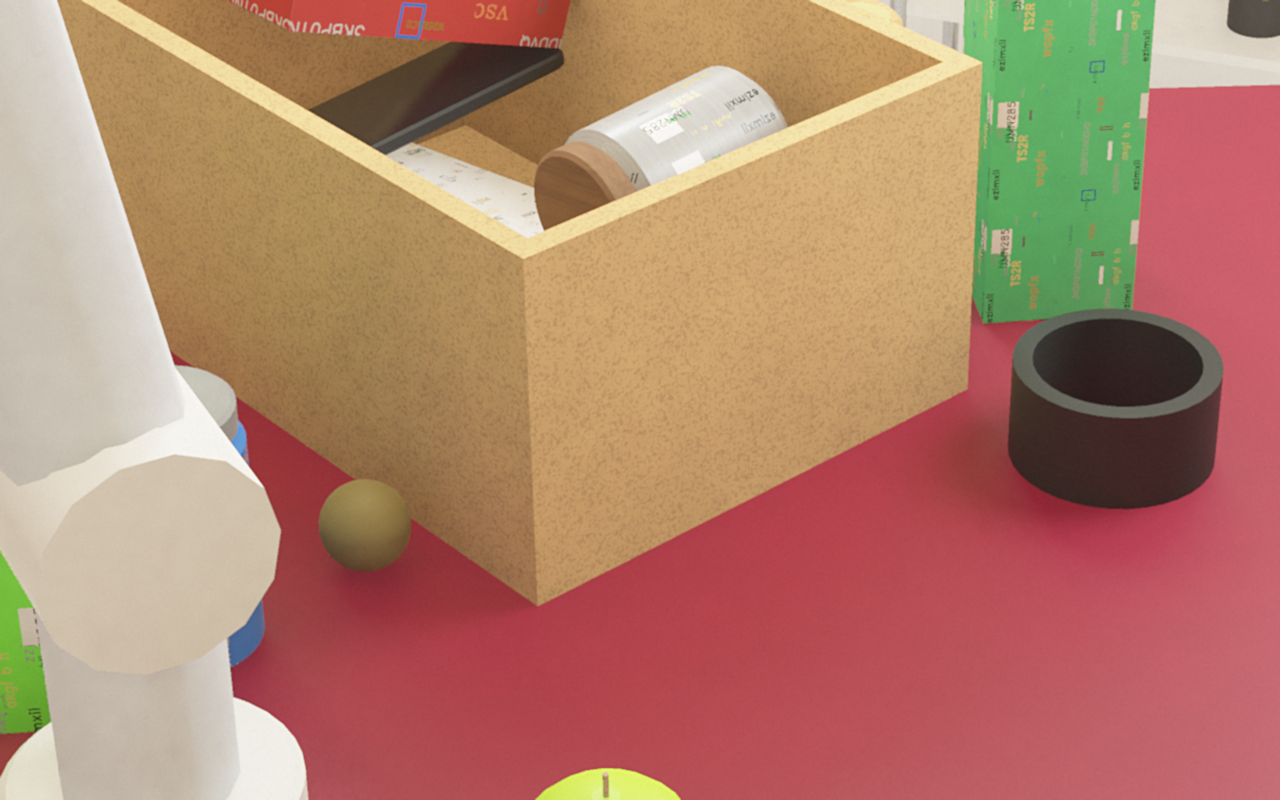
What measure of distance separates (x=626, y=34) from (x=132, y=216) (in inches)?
10.31

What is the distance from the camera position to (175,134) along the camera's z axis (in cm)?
144.9

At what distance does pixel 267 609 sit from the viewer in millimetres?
1352

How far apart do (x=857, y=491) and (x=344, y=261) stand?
251 millimetres

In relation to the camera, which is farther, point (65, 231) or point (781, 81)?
point (781, 81)

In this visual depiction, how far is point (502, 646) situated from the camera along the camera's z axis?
4.353 feet

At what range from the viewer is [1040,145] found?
1492 mm

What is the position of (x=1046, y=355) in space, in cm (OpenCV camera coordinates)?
(18.5, -2.0, 144.6)

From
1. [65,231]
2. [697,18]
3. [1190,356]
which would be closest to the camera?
[65,231]

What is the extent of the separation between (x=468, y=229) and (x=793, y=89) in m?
0.26

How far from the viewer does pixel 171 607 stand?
1.11m

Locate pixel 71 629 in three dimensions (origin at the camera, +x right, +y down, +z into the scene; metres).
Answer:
(-0.196, 0.079, 1.095)

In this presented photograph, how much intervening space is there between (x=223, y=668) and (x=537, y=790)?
0.483 feet

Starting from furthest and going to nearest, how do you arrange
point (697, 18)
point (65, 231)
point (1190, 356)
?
point (697, 18) > point (1190, 356) > point (65, 231)

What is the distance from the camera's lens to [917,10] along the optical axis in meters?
3.11

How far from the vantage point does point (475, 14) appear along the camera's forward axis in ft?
5.04

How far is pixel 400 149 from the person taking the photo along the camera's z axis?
159.0 centimetres

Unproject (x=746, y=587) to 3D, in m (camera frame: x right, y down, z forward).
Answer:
(0.046, 0.080, 1.360)

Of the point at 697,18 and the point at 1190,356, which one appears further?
the point at 697,18

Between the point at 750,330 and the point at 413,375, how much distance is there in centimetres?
14.6

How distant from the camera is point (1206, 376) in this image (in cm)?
140.7

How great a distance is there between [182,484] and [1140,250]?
2.181 feet
